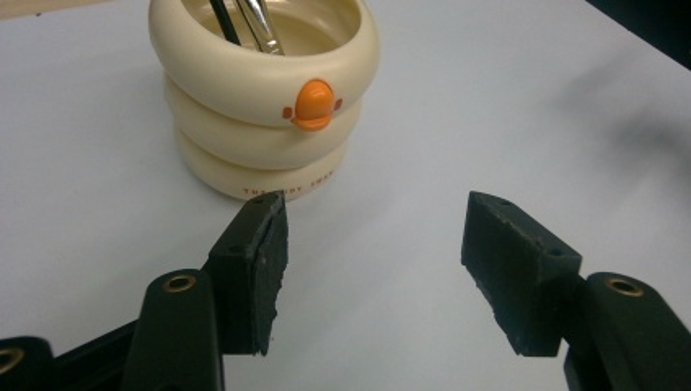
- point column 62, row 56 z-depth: 0.23 meters
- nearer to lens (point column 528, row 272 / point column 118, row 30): point column 528, row 272
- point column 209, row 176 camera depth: 0.19 meters
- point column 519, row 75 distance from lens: 0.35 meters
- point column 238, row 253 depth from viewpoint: 0.07 meters
